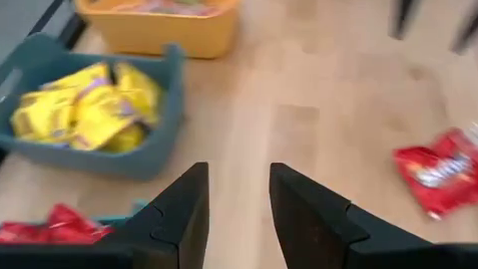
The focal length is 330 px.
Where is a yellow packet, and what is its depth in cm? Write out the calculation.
Pixel: (109, 116)
Endpoints: (73, 137), (124, 99)
Size in the image = √((124 − 73)² + (137 − 99)²) = 64 px
True size ≈ 6.5 cm
Distance = focal length × true size / size in the image = 330 × 6.5 / 64 = 33.5 cm
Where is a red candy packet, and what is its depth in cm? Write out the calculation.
Pixel: (457, 172)
Endpoints: (444, 134), (470, 203)
Size in the image = √((470 − 444)² + (203 − 134)²) = 74 px
True size ≈ 7.0 cm
Distance = focal length × true size / size in the image = 330 × 7.0 / 74 = 31.2 cm
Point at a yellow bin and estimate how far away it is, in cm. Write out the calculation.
Pixel: (136, 31)
Endpoints: (75, 4), (238, 5)
Size in the image = √((238 − 75)² + (5 − 4)²) = 163 px
True size ≈ 20.6 cm
Distance = focal length × true size / size in the image = 330 × 20.6 / 163 = 41.7 cm
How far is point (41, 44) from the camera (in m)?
0.380
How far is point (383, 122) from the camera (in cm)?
35.5
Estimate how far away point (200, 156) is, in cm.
35.6
